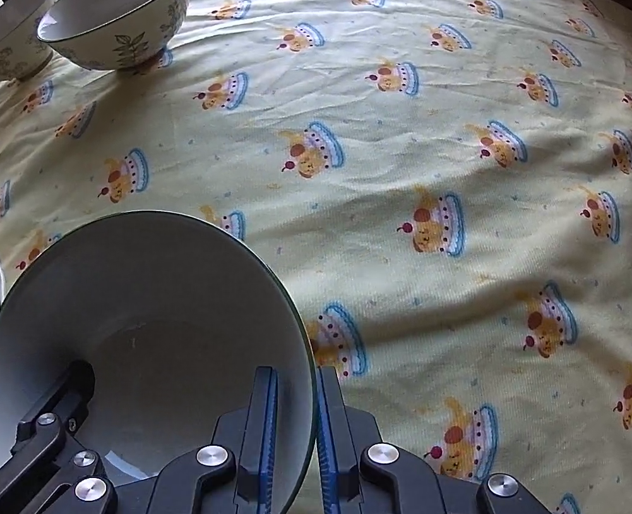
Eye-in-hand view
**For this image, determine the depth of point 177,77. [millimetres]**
255 millimetres

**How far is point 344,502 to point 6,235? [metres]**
0.268 metres

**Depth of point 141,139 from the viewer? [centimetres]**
23.3 centimetres

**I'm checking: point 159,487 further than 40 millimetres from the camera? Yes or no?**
yes

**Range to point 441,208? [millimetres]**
204 millimetres

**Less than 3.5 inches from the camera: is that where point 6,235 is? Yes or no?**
no

